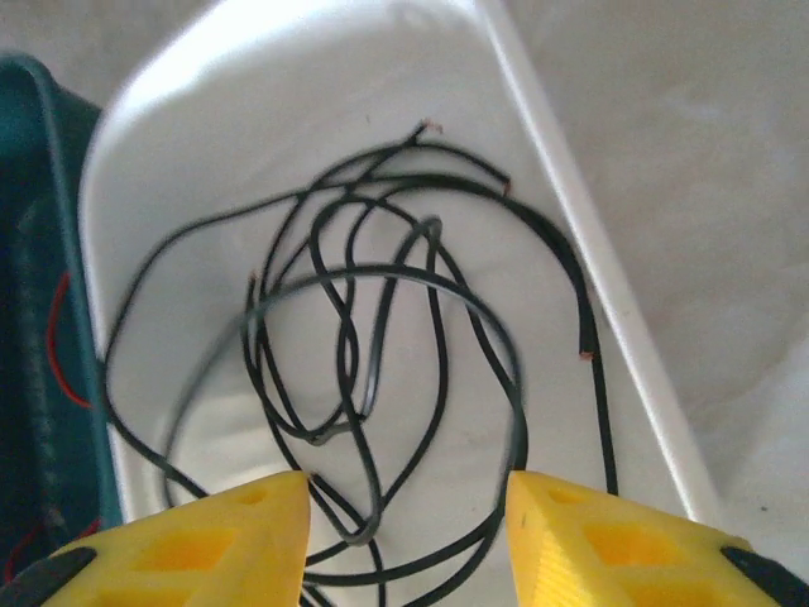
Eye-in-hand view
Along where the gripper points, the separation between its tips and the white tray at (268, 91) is 142 mm.
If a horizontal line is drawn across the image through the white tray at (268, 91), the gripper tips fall below it.
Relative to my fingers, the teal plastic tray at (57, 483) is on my left.
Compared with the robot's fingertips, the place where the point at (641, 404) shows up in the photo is higher.
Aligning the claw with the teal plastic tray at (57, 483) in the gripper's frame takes 196 mm to the left and 137 mm down.
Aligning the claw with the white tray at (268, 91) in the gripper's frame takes 53 mm to the left and 65 mm up.
